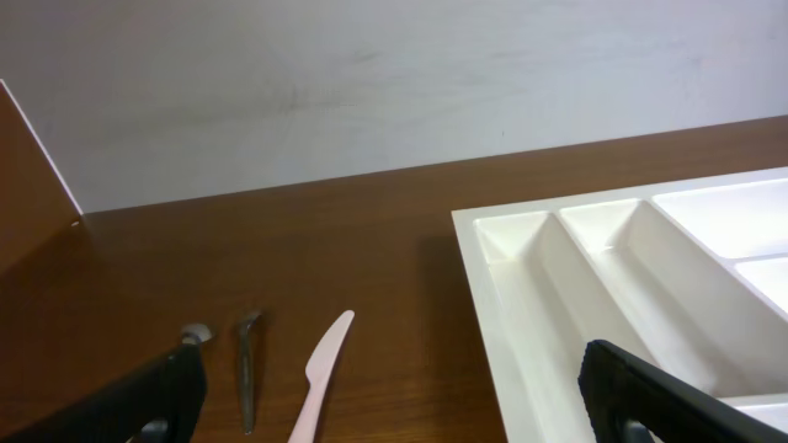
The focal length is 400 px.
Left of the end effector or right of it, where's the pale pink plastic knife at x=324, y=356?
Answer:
Left
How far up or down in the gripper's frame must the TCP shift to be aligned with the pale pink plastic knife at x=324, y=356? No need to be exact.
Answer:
16 cm down
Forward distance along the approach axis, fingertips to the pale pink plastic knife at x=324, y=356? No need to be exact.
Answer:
~17 cm
